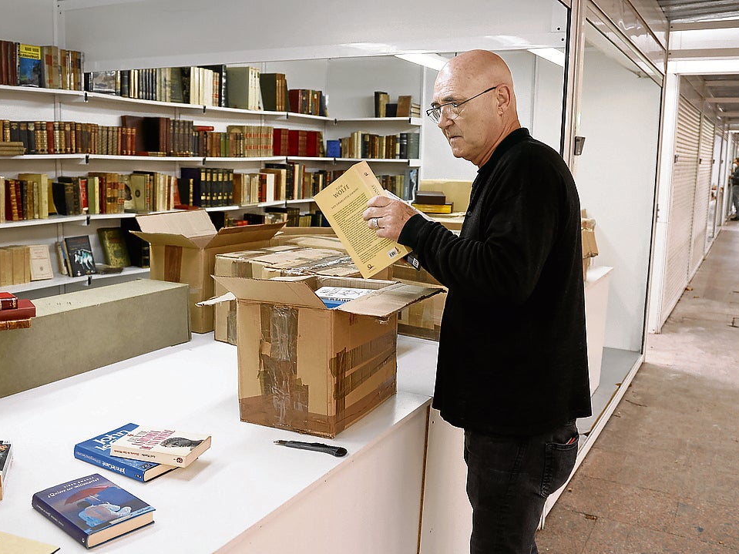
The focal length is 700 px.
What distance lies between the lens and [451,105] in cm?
166

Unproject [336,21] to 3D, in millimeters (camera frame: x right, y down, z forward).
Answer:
(-159, -1217, 3348)

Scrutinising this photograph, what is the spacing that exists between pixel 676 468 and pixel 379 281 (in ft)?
8.45

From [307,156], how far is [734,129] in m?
11.6

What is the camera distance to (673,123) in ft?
20.8

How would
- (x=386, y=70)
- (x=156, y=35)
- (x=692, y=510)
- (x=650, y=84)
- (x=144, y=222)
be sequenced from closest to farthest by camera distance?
(x=144, y=222), (x=692, y=510), (x=156, y=35), (x=650, y=84), (x=386, y=70)

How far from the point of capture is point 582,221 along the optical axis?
4.59 metres

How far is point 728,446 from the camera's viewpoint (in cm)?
415

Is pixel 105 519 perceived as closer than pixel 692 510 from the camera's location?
Yes

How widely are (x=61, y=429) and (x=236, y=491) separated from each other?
1.88 ft

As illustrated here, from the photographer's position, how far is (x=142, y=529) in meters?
1.31

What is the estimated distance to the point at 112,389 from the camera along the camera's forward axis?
2.05 metres

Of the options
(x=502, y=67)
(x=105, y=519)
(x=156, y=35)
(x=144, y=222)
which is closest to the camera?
(x=105, y=519)

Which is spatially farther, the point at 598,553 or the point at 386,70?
the point at 386,70

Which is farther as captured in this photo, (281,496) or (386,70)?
(386,70)

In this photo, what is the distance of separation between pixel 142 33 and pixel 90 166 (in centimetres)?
159

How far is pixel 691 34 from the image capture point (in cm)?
573

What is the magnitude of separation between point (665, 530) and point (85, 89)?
4.54 m

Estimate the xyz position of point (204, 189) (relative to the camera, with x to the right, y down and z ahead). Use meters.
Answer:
(-1.42, -0.75, 6.01)

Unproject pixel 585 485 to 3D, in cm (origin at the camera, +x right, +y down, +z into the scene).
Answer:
(110, 106, 359)

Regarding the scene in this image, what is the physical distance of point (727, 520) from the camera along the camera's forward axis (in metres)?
3.27

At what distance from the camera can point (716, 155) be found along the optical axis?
44.0ft

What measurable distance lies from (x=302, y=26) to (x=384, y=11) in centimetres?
48
